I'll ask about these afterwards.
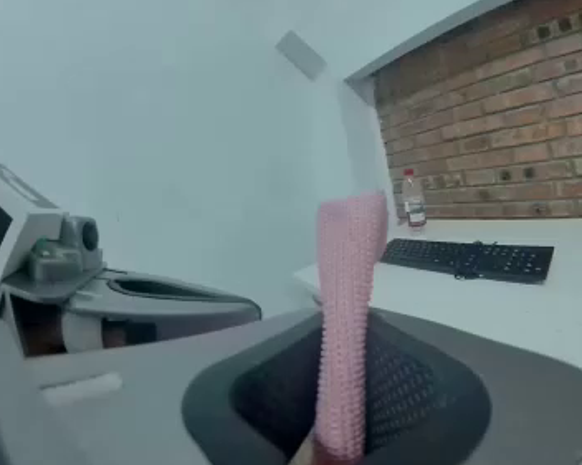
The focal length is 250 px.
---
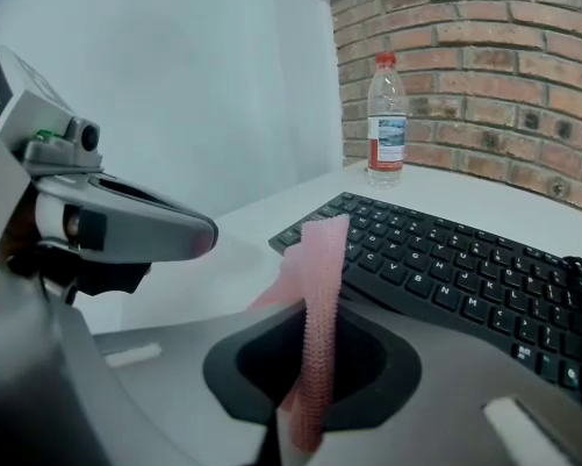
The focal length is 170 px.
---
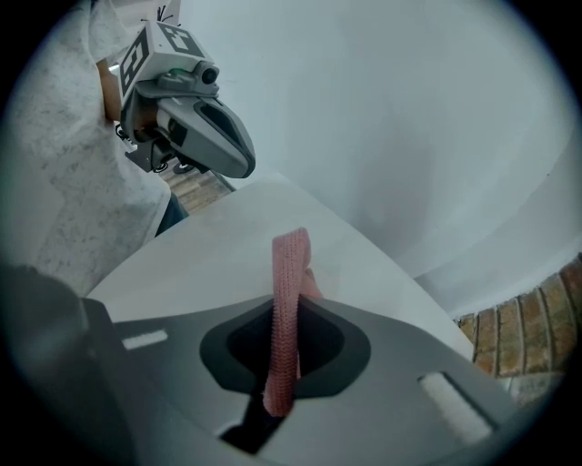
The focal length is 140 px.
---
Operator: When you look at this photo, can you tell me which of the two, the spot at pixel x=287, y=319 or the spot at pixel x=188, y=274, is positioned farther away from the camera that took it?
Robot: The spot at pixel x=188, y=274, I'd say.
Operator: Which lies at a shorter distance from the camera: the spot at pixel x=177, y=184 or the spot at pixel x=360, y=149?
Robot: Going with the spot at pixel x=360, y=149.
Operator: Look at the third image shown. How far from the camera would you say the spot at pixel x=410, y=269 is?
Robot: It's about 303 millimeters away.
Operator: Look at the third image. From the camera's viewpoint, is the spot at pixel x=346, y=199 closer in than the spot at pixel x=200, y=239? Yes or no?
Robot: no
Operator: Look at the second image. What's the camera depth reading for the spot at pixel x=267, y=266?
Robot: Looks like 179 millimeters.
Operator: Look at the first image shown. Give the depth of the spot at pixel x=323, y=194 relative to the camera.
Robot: Maybe 1033 millimeters.
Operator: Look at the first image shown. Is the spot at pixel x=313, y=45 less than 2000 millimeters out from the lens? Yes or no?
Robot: yes
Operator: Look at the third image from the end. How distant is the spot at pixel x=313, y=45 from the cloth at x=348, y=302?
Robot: They're about 1122 millimeters apart.
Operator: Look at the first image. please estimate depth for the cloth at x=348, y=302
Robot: 87 millimeters.
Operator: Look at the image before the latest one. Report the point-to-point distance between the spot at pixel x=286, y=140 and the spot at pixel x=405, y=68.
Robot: roughly 368 millimeters
